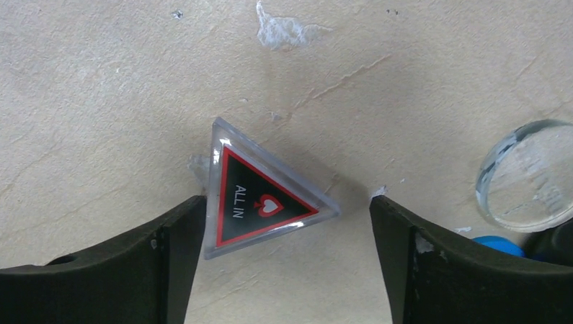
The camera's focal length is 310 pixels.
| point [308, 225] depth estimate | 161 mm |
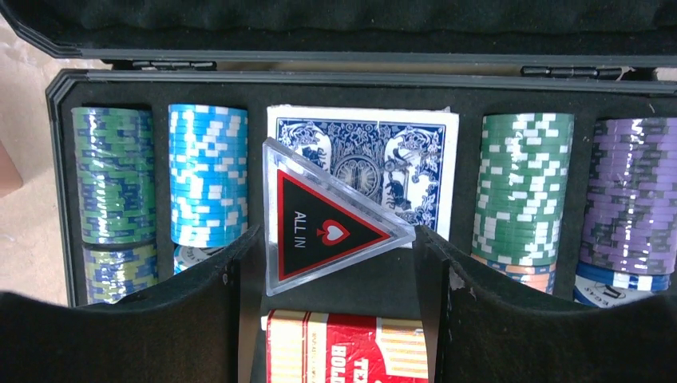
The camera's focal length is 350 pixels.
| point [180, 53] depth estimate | 166 mm |
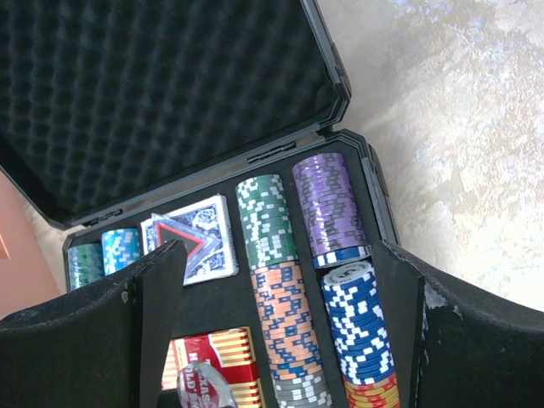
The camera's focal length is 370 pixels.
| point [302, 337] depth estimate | 252 mm |
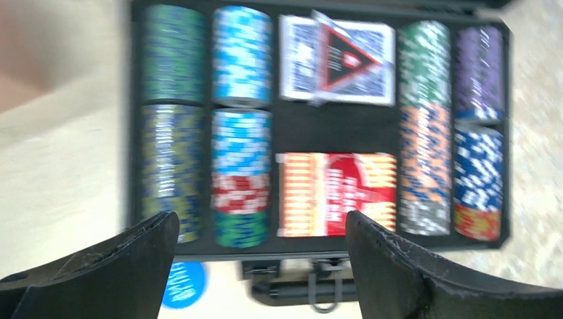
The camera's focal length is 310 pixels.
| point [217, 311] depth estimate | 287 mm |
